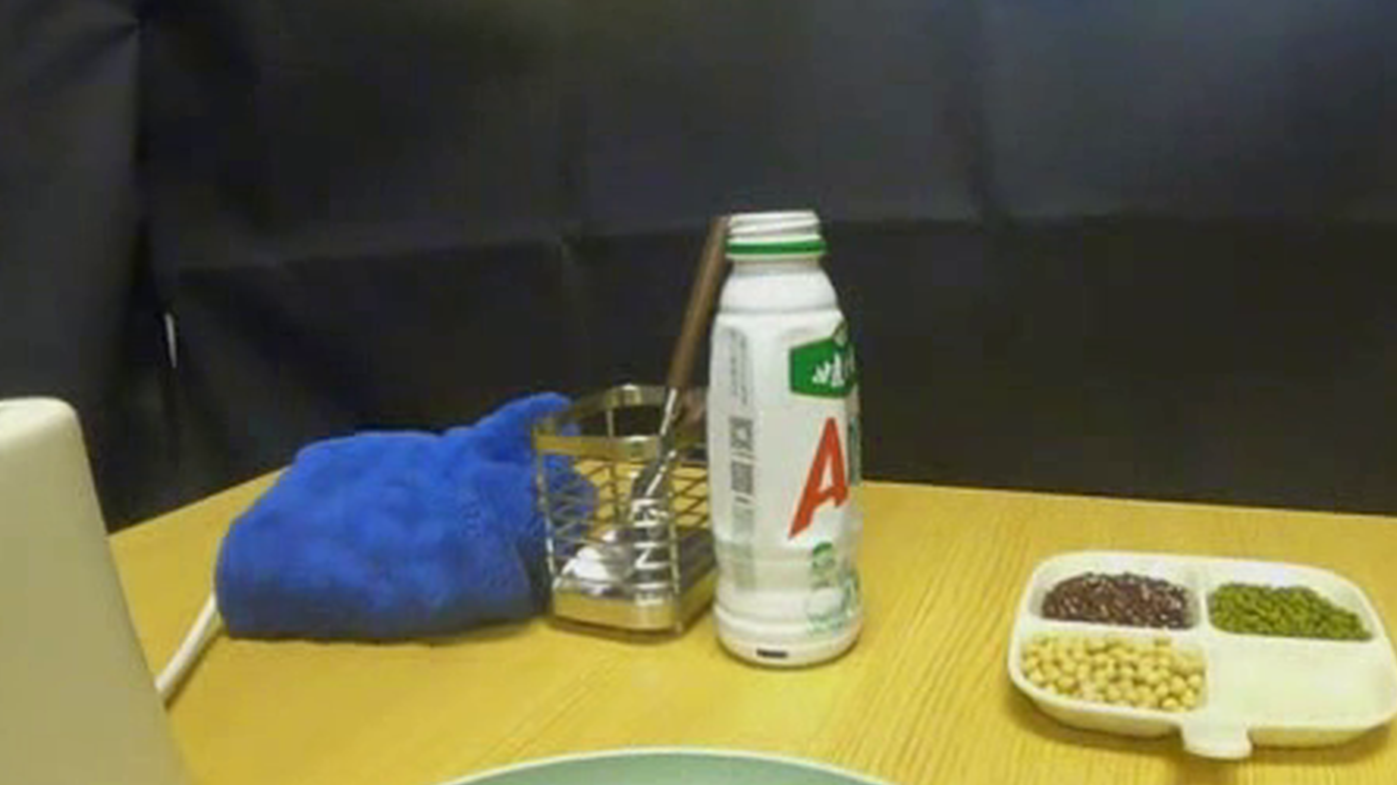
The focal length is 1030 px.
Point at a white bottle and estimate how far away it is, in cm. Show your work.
Pixel: (776, 441)
Edge pixels: (707, 439), (858, 437)
Apparent size = sqrt((858 - 707)^2 + (439 - 437)^2) = 151 px
Real size ≈ 6.0 cm
Depth = focal length * real size / apparent size = 1030 * 6.0 / 151 = 40.9 cm
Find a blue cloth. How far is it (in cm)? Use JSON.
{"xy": [387, 551], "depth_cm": 46.8}
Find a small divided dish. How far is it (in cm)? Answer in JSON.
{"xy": [1294, 692], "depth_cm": 32.9}
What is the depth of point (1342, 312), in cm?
49.1
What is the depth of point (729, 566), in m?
0.433
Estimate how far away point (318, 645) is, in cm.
47.7
